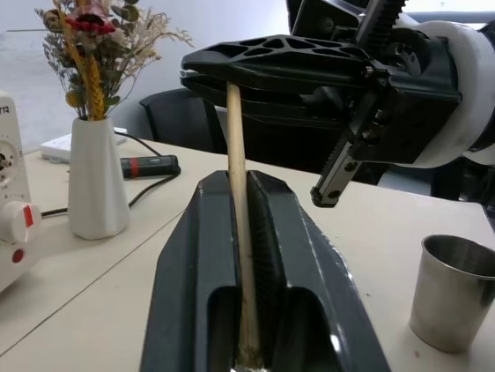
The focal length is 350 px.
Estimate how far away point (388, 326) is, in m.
0.30
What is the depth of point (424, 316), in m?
0.29
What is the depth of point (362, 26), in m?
0.15
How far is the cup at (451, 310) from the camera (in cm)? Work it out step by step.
Actual size ~ 9.5 cm
Endpoints: (445, 351), (463, 238)
Size in the image = sqrt((463 - 445)**2 + (351 - 238)**2) = 114 px
Depth = focal length * actual size / size in the image = 350 * 9.5 / 114 = 29.2 cm
